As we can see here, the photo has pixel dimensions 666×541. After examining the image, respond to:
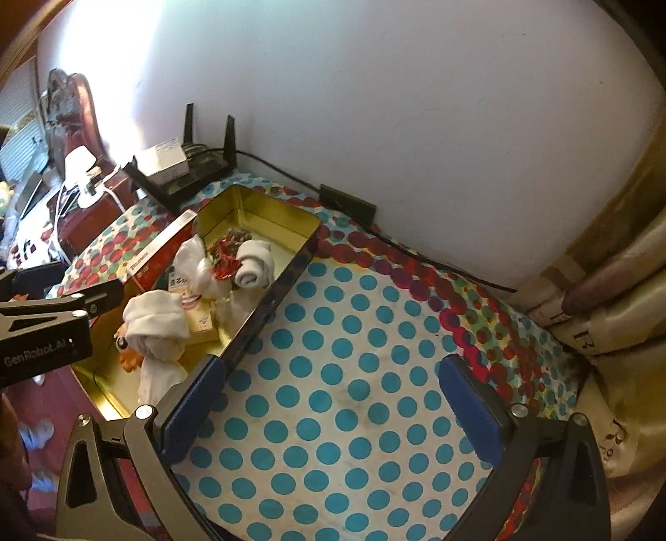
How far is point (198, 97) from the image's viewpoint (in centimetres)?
35.5

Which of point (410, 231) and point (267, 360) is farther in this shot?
point (410, 231)

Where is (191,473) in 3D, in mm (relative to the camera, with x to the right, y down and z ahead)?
(-141, 191, 175)

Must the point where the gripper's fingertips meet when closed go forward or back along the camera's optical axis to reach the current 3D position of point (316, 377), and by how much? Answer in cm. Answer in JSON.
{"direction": "forward", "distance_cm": 12.8}

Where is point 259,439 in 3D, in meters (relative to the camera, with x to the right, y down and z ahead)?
(-0.071, 0.154, 0.211)

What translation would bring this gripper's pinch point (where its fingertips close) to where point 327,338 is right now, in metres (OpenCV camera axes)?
(-0.006, 0.026, 0.155)

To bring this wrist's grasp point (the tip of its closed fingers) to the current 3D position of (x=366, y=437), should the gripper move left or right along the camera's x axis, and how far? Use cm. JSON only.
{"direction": "right", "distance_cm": 3.4}

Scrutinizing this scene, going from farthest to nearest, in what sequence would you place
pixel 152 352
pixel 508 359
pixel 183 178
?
pixel 183 178, pixel 508 359, pixel 152 352

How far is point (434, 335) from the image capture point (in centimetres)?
30.3

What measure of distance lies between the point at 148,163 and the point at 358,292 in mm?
419

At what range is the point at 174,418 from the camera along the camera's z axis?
0.202 ft

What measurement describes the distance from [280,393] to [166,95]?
2.126 feet

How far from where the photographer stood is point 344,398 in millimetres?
248

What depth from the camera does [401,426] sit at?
0.773 ft

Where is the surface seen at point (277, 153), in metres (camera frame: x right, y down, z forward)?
(-0.093, -0.222, 0.392)

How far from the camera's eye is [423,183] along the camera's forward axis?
31.5 cm

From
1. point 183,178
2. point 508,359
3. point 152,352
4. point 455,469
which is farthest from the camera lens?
point 183,178

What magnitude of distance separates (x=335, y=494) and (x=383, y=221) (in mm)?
375

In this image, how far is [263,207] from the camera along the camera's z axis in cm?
34.7

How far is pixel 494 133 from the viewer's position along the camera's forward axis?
21.4cm

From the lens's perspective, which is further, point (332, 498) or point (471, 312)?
point (471, 312)

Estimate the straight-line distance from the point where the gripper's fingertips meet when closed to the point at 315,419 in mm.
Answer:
145

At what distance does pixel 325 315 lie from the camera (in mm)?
299

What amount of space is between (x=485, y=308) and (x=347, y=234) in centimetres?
24.1

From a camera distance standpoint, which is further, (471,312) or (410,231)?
(410,231)

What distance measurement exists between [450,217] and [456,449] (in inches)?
11.93

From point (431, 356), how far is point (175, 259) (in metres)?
0.308
